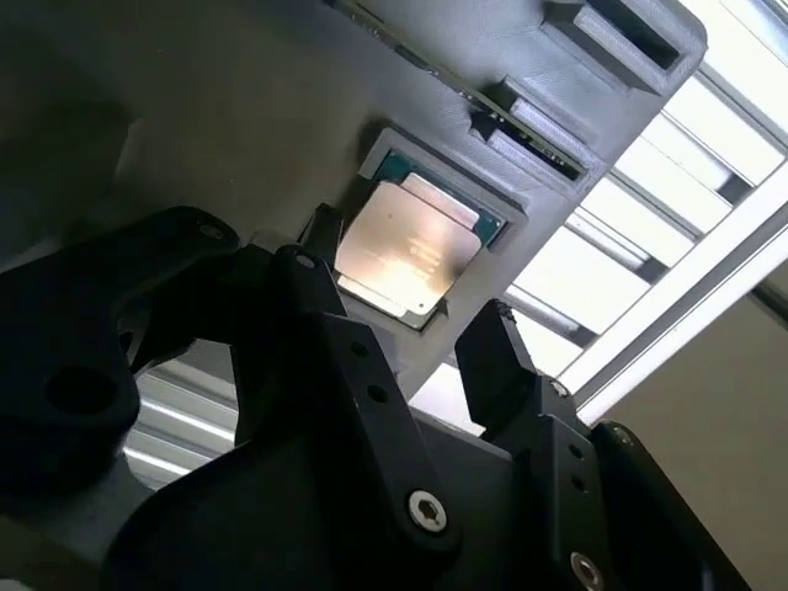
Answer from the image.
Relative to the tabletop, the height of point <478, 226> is 1.6cm.
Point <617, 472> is 10.4cm above the tabletop.
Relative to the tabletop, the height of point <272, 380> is 9.7cm.
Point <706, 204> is 0.0cm above the tabletop.
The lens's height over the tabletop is 16.6cm.
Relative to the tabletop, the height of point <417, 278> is 1.9cm.
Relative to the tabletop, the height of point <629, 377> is 0.0cm.
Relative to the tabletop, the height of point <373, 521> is 13.1cm.
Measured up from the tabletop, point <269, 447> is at 11.8cm.
